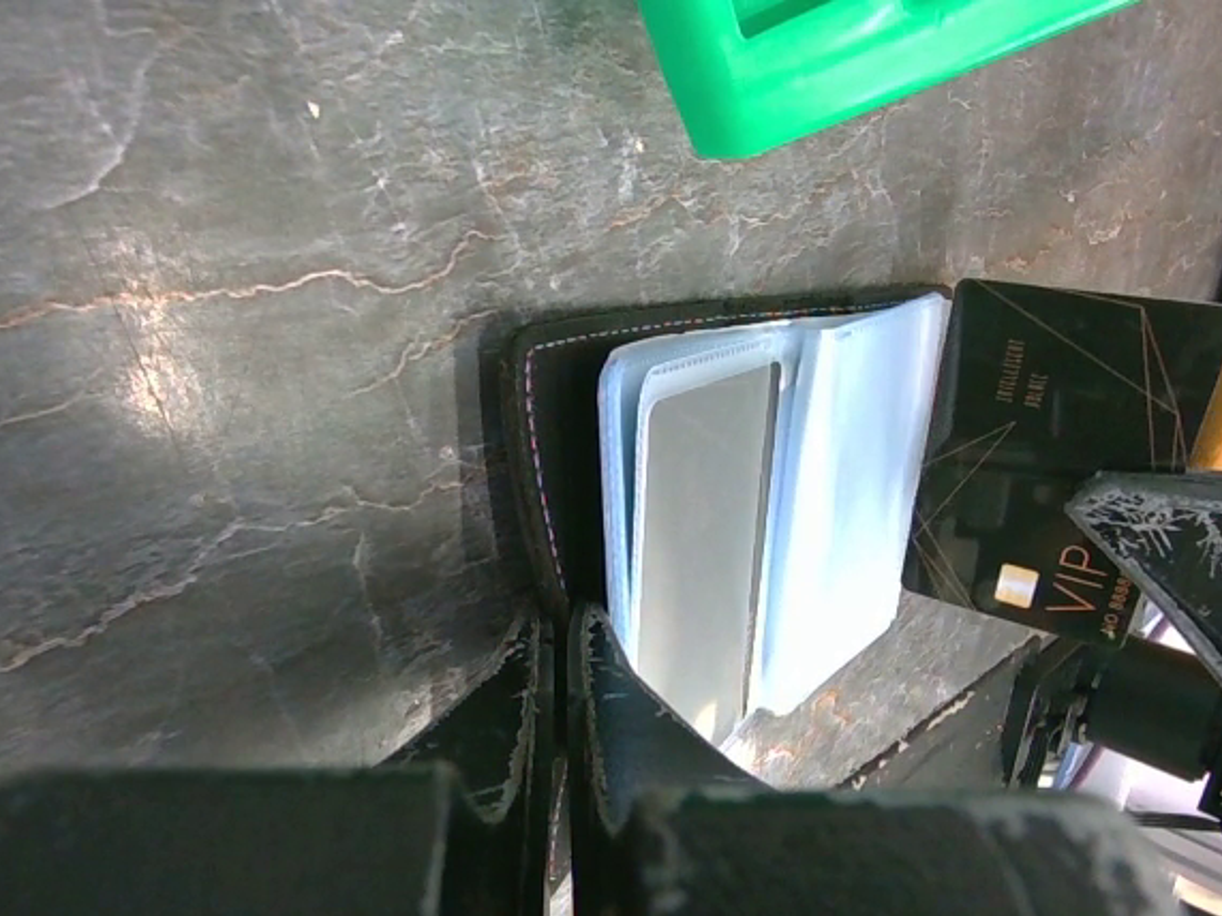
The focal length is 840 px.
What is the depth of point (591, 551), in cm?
14.8
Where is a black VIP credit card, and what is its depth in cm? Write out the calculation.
Pixel: (1066, 386)
Endpoints: (1032, 626), (1099, 294)
Size in pixels = √((1099 − 1032)² + (626 − 294)²) = 339 px
Physical size ≈ 8.4 cm
Distance from the camera = focal length × physical size / size in pixels = 840 × 8.4 / 339 = 20.8 cm
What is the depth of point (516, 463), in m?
0.135
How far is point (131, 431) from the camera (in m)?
0.098
